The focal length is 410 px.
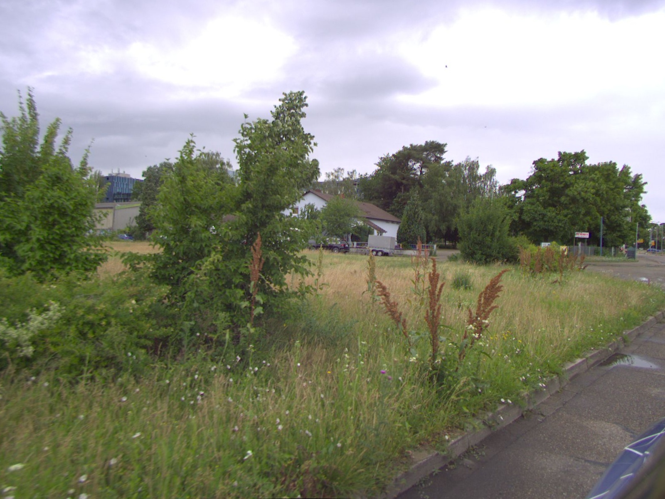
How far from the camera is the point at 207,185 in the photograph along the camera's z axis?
15.3 feet

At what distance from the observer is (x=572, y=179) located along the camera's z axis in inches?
1492

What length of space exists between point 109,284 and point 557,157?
44.7 metres

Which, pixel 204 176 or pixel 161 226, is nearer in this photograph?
pixel 204 176

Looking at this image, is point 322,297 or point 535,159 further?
point 535,159

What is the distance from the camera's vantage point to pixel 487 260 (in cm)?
2228

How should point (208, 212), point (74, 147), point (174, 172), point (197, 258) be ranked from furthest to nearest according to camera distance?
point (74, 147) > point (208, 212) > point (197, 258) > point (174, 172)

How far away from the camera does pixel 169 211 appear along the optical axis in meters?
4.70

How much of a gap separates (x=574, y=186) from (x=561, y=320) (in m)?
35.6

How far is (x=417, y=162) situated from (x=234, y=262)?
78924mm

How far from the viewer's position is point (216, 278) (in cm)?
439

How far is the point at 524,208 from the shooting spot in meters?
39.6

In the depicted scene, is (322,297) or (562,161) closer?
(322,297)

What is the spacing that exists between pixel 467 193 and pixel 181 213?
7946 cm

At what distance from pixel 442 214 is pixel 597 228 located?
28.6m

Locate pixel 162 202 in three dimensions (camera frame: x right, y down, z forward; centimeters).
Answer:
(-212, -56, 500)

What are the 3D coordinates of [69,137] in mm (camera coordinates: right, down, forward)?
(-4334, -1778, 6504)

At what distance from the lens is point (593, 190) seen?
120ft

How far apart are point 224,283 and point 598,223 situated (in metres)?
47.3

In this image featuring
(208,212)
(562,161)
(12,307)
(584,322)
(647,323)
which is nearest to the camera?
(12,307)

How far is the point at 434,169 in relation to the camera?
72642mm

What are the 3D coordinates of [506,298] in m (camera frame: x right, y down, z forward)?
(3.47, 0.94, 8.51)

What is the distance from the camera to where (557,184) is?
38243mm
